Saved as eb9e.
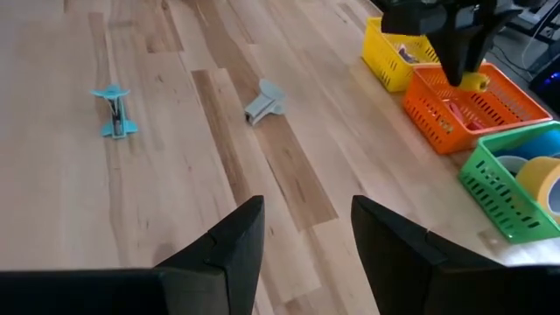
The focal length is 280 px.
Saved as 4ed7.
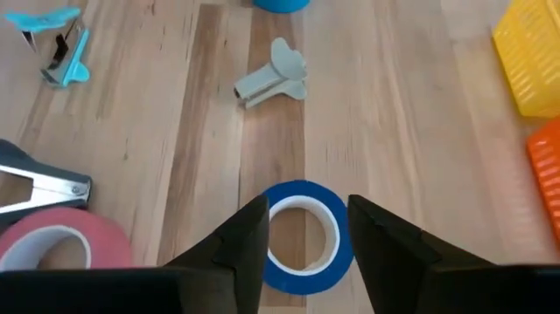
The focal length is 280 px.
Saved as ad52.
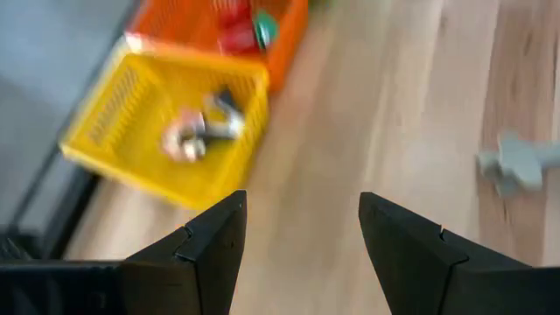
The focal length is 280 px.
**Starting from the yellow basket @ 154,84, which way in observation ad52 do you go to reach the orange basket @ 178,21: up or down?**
up

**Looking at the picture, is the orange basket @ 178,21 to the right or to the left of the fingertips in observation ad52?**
left

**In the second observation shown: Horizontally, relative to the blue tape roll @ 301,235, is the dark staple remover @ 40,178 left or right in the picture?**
left

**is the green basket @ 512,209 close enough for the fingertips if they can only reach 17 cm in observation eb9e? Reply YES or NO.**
NO

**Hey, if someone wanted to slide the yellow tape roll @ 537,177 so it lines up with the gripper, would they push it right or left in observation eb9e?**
left

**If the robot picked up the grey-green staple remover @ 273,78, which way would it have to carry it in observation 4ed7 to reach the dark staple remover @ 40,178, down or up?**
down

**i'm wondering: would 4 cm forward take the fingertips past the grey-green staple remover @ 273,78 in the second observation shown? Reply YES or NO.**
NO

